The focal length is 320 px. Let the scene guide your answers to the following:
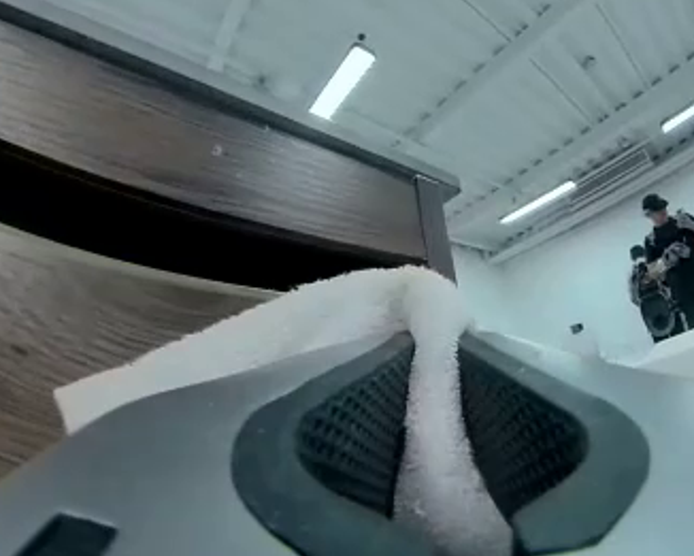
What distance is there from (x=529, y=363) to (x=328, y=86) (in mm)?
2505

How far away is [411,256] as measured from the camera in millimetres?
174

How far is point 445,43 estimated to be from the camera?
2.001 meters

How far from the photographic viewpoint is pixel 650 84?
200.5 centimetres

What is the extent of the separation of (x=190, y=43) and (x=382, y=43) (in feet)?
5.153

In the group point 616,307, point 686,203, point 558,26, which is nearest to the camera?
point 558,26

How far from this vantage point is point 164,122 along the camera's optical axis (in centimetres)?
12.7

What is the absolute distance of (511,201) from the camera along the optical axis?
13.159 ft

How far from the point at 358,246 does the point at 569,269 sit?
17.860 ft

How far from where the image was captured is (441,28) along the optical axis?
1.877m

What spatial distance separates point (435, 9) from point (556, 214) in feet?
12.684

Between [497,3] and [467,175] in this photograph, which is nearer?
[497,3]

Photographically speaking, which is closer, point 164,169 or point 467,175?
point 164,169

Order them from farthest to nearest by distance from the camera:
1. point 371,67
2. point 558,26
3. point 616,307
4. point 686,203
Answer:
point 616,307 > point 686,203 > point 371,67 > point 558,26

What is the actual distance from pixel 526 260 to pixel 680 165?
9.562 feet

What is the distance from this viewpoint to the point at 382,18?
1846 mm

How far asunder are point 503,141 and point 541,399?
380.5 cm

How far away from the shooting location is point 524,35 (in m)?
1.775

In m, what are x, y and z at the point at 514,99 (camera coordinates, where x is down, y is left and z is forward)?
(-1.688, -1.584, 2.483)

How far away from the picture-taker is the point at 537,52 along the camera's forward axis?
1.937m

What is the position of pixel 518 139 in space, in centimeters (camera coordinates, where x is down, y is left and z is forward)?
(-151.7, -192.6, 305.9)

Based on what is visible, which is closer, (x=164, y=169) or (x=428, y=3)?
(x=164, y=169)

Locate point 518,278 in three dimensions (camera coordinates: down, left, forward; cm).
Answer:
(12.1, -293.5, 518.3)
